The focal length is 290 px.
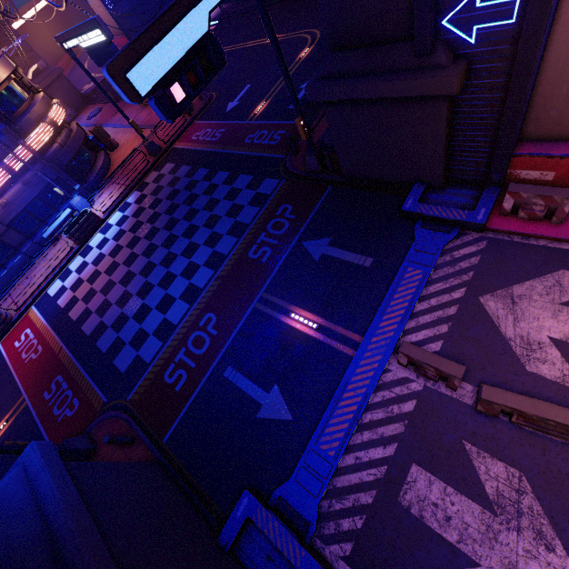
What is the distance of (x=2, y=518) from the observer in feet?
16.6

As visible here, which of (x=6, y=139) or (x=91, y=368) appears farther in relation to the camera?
(x=6, y=139)

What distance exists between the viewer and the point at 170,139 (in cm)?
2091

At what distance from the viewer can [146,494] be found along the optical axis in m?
7.37

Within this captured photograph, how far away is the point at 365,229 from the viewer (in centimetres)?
1072

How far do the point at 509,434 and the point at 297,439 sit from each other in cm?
501

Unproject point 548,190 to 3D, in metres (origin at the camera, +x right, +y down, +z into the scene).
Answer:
(7.06, -2.52, 7.81)

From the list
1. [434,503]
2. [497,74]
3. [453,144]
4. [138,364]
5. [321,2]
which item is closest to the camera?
[434,503]

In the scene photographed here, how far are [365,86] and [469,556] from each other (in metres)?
11.3

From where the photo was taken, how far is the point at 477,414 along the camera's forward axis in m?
6.92

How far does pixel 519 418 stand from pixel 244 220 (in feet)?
38.2

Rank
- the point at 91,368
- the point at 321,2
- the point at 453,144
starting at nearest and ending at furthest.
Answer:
the point at 321,2 → the point at 453,144 → the point at 91,368

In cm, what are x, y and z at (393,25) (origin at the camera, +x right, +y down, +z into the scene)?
(269, -641, 719)

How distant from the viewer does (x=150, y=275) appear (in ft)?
47.0

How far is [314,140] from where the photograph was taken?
560 inches

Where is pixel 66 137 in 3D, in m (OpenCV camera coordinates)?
(-15.11, -10.19, 20.00)

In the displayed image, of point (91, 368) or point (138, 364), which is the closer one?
point (138, 364)

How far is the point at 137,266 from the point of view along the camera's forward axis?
15.1m

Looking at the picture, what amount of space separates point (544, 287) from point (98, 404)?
15459 millimetres

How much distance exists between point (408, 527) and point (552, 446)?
3498 millimetres

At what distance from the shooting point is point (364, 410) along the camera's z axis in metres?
7.86

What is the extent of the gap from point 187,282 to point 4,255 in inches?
624

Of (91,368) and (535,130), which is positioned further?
(91,368)
